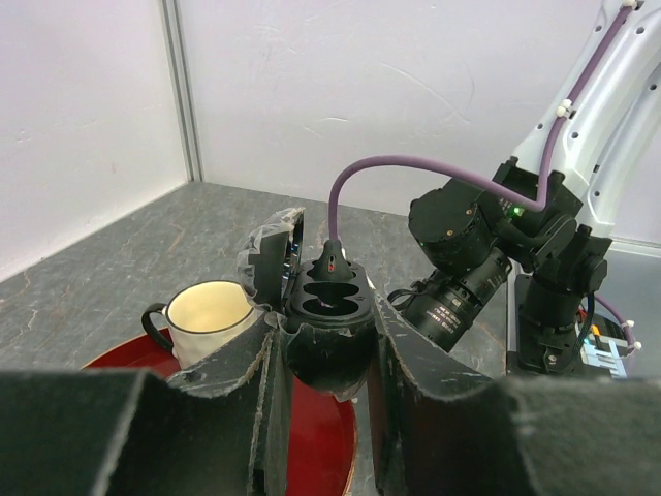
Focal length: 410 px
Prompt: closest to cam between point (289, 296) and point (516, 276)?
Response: Point (289, 296).

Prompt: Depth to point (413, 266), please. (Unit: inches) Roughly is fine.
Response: 26 in.

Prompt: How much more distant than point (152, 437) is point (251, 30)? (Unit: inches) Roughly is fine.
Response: 30 in.

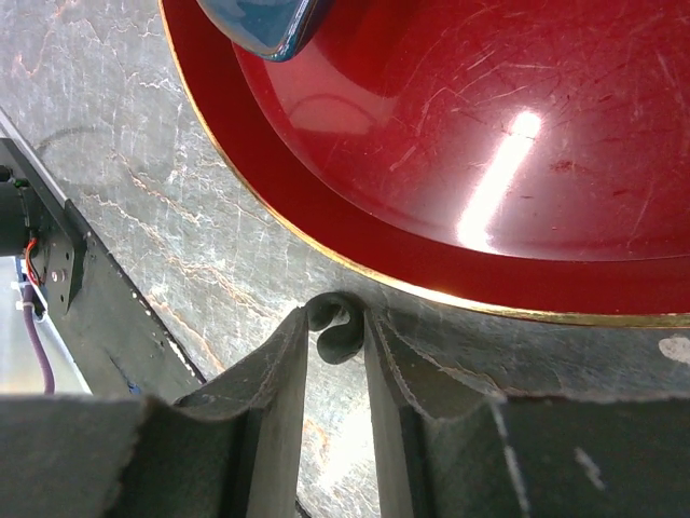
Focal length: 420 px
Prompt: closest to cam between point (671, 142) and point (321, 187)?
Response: Point (671, 142).

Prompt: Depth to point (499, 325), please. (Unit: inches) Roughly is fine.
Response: 5 in.

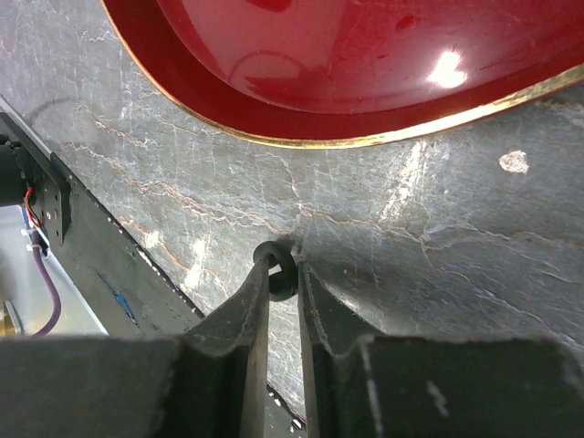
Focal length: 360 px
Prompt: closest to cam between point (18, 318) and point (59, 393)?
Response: Point (59, 393).

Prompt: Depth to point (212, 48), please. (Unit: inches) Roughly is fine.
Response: 6 in.

